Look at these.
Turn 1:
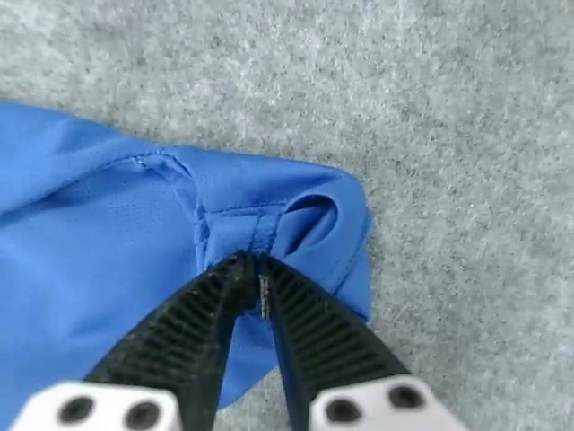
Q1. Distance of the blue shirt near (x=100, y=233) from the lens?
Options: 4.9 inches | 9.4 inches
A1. 4.9 inches

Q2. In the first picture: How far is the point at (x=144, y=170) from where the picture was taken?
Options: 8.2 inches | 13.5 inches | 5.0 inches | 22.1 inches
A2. 5.0 inches

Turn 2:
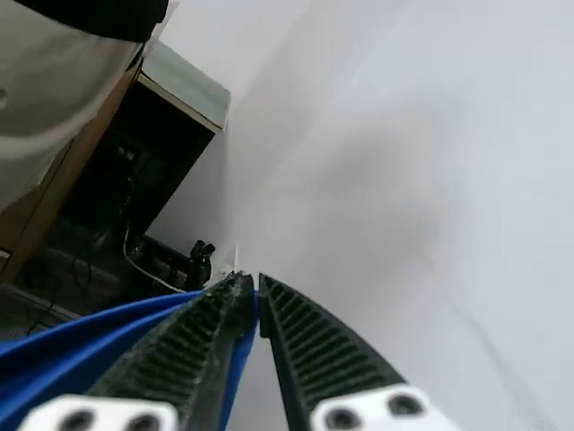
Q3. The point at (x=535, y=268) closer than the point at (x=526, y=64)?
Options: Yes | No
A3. Yes

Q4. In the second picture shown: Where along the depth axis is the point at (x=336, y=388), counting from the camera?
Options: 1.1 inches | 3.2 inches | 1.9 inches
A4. 3.2 inches

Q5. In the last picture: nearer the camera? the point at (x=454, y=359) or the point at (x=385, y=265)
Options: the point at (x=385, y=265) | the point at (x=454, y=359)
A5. the point at (x=454, y=359)

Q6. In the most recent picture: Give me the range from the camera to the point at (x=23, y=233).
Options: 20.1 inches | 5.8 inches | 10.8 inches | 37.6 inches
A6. 37.6 inches

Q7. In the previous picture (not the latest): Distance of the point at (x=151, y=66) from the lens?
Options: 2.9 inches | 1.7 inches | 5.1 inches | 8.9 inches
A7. 5.1 inches

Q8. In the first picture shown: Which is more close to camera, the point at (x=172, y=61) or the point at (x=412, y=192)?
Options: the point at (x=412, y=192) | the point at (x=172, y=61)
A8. the point at (x=172, y=61)

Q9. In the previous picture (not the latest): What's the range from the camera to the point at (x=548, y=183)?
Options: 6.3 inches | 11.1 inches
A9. 6.3 inches

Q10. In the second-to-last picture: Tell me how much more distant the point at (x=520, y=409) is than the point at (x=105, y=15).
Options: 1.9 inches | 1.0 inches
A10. 1.9 inches

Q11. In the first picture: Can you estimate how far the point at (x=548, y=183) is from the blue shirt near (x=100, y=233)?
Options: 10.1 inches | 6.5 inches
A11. 6.5 inches

